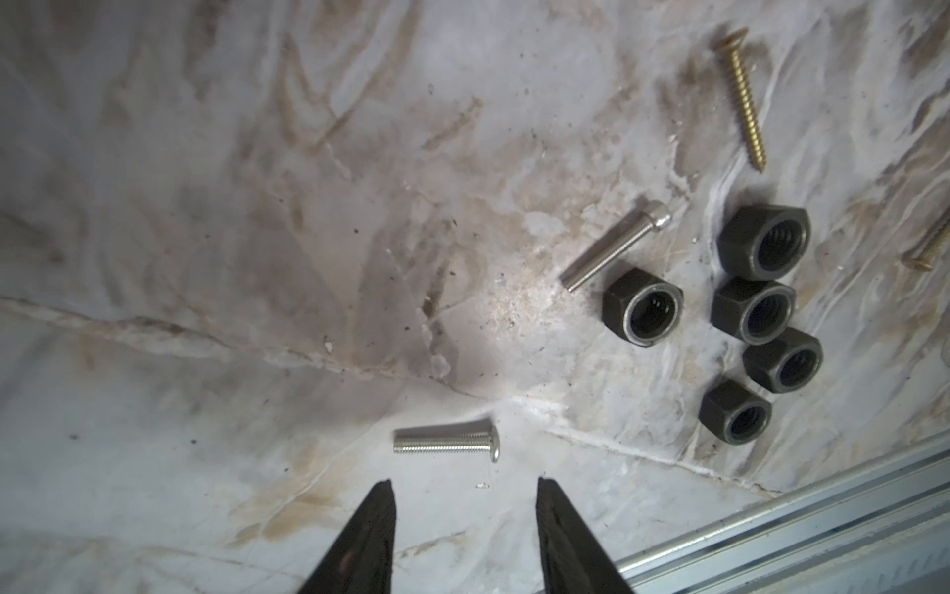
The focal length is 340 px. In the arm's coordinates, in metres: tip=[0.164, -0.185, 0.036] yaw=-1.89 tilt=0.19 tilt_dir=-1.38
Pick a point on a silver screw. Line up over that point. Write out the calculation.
Silver screw: at (444, 441)
Where the gripper would land: (451, 427)
Error right in the image ≈ -0.003 m
Error up in the image ≈ -0.003 m
Image right, in the arm's axes = (cos(yaw), sin(yaw)) = (cos(-1.89), sin(-1.89)) = (-0.314, -0.949)
Image up, in the arm's axes = (-sin(yaw), cos(yaw)) = (0.949, -0.314)
Move = error right × image right + error up × image up = -0.003 × (-0.314, -0.949) + (-0.003) × (0.949, -0.314) = (-0.002, 0.004) m
Target = tip + move = (0.164, -0.185) + (-0.002, 0.004) = (0.162, -0.181) m
Length of the move = √((-0.002)² + 0.004²) = 0.004 m
Lined up before moving (within 0.02 m)? 0.004 < 0.02, so yes
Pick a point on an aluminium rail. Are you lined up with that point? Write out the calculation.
Aluminium rail: at (771, 514)
Where the gripper would land: (451, 427)
Error right in the image ≈ 0.168 m
Error up in the image ≈ -0.074 m
Image right, in the arm's axes = (cos(yaw), sin(yaw)) = (cos(-1.89), sin(-1.89)) = (-0.314, -0.949)
Image up, in the arm's axes = (-sin(yaw), cos(yaw)) = (0.949, -0.314)
Move = error right × image right + error up × image up = 0.168 × (-0.314, -0.949) + (-0.074) × (0.949, -0.314) = (-0.123, -0.136) m
Target = tip + move = (0.164, -0.185) + (-0.123, -0.136) = (0.041, -0.321) m
Length of the move = √((-0.123)² + (-0.136)²) = 0.183 m
Lined up (within 0.02 m)? 0.183 ≥ 0.02, so no
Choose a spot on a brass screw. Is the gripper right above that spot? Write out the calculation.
Brass screw: at (743, 98)
Where the gripper would land: (451, 427)
Error right in the image ≈ 0.083 m
Error up in the image ≈ 0.100 m
Image right, in the arm's axes = (cos(yaw), sin(yaw)) = (cos(-1.89), sin(-1.89)) = (-0.314, -0.949)
Image up, in the arm's axes = (-sin(yaw), cos(yaw)) = (0.949, -0.314)
Move = error right × image right + error up × image up = 0.083 × (-0.314, -0.949) + 0.100 × (0.949, -0.314) = (0.069, -0.110) m
Target = tip + move = (0.164, -0.185) + (0.069, -0.110) = (0.233, -0.295) m
Length of the move = √(0.069² + (-0.110)²) = 0.130 m
Lined up (within 0.02 m)? 0.130 ≥ 0.02, so no
